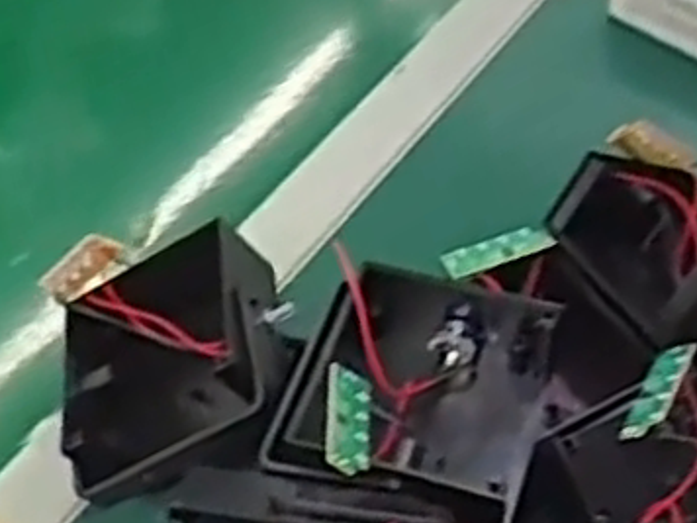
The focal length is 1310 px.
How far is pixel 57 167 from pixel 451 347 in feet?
1.055

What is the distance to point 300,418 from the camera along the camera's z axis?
46.6cm

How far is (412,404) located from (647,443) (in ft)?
0.300

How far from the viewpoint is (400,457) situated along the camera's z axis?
1.510ft

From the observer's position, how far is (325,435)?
1.472ft

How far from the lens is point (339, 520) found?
0.405 metres

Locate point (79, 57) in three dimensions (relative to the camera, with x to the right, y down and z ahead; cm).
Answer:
(-15.8, -11.9, 77.2)

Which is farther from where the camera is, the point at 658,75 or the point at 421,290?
the point at 658,75

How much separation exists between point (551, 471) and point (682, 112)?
0.934ft

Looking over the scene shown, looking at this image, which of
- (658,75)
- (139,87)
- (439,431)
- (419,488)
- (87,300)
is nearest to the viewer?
(419,488)

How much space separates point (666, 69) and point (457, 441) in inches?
11.57

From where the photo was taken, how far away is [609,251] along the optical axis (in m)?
0.568

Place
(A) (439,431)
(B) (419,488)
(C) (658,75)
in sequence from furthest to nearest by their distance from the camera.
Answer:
(C) (658,75) > (A) (439,431) > (B) (419,488)

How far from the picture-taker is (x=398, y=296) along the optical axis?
0.519 meters

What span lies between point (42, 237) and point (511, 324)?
0.312 meters

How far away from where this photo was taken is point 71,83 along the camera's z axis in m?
0.758

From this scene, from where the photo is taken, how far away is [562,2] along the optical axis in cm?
71.8

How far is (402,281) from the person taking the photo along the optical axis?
1.694 ft

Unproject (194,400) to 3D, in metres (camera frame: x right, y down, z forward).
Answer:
(-0.064, 0.058, 0.546)

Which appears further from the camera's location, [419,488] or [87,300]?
[87,300]

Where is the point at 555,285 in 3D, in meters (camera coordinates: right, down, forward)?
(0.090, 0.010, 0.568)

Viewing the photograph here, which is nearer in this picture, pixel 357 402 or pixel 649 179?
pixel 357 402

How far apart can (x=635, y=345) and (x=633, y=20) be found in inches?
10.01
